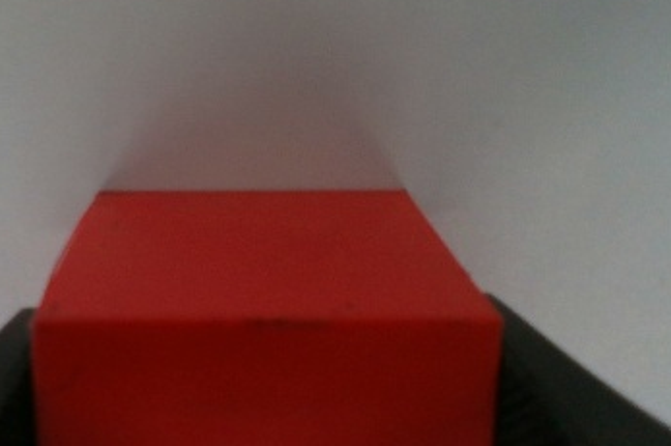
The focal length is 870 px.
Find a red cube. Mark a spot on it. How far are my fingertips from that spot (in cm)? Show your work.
Where the fingertips would meet: at (267, 403), depth: about 11.9 cm
Red cube: at (267, 327), depth: about 10.2 cm
Ahead = object depth - fingertip depth = 10.2 - 11.9 = -1.7 cm
Right of the fingertips: about -0.1 cm
Down from the fingertips: about -1.4 cm
Total distance = sqrt(ahead^2 + right^2 + down^2) = sqrt((-1.7)^2 + (-0.1)^2 + (-1.4)^2) = 2.2 cm
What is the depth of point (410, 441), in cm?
10.6
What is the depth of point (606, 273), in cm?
14.5
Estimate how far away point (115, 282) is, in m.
0.11
